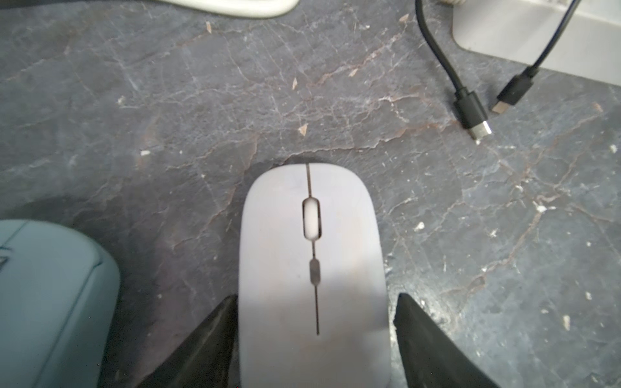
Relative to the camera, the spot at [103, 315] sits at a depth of 8.1cm.
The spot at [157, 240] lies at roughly 9.7cm from the camera.
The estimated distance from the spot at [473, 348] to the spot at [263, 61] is 16.9cm.
